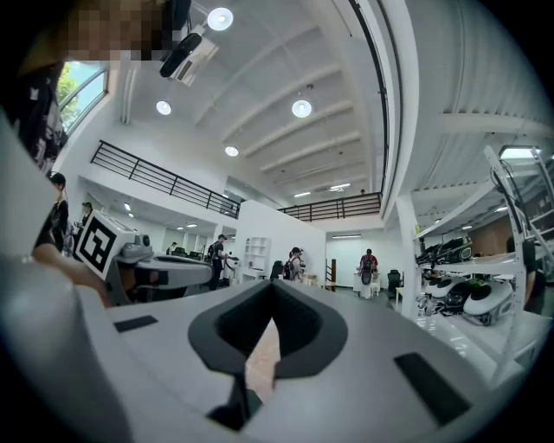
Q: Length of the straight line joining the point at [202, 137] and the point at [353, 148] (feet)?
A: ~22.4 feet
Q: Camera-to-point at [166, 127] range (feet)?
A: ~12.6 feet
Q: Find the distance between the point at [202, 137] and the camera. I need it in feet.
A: ~16.6 feet
